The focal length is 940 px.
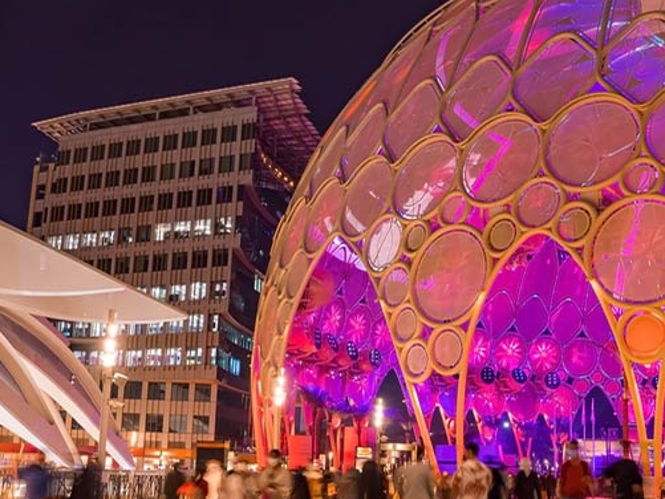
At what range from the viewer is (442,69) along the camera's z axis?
50561 mm

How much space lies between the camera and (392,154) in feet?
166

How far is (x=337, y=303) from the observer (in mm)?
58671

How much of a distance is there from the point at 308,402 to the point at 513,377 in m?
15.6

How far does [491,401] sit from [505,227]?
104ft

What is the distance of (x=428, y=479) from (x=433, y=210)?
115ft

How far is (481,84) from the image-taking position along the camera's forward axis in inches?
1888

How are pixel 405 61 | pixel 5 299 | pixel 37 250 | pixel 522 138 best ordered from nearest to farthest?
pixel 37 250 < pixel 5 299 < pixel 522 138 < pixel 405 61

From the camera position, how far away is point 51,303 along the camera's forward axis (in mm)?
35586

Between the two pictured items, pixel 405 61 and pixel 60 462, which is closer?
pixel 60 462

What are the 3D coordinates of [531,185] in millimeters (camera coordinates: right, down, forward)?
(9564, -3105, 44251)

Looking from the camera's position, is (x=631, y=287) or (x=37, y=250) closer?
(x=37, y=250)

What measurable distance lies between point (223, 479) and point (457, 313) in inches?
1259

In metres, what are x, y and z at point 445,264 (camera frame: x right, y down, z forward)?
(5.74, 0.77, 47.12)

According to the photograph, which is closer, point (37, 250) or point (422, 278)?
point (37, 250)

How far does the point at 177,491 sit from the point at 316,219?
31.9 m

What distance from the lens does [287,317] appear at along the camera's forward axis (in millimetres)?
54985

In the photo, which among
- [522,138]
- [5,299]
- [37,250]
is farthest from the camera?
[522,138]

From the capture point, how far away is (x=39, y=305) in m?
38.4

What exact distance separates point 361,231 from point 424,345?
7.39 m

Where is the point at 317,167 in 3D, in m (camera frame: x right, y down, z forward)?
(-0.79, -4.92, 57.30)

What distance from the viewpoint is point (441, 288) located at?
155ft

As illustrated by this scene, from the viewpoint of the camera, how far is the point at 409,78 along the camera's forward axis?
172ft
